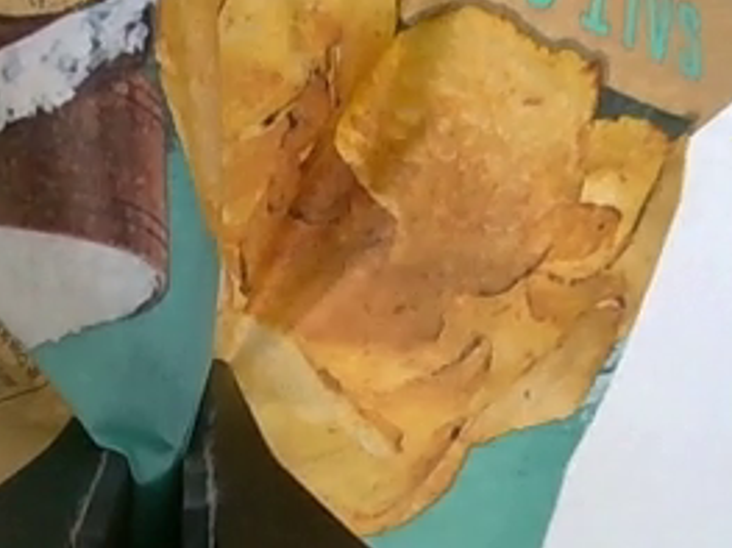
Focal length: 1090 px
How much distance separates the camera from the chip bag at (385,137)? (in cm) No need to be exact. Leave out the unit.

15

Compute the depth of pixel (313,95) in camera coordinates. (in cm) No need to be exact. Leave out the unit.

14

Estimate the real-world distance between pixel (171,18) and the chip bag at (385,137). (in cm) No need to be exact. Leave out the unit.

5

Which is farther away in this picture, pixel (171,18) or pixel (466,516)?

pixel (466,516)

Which is more close to camera, pixel (224,393) or pixel (313,173)?

pixel (224,393)

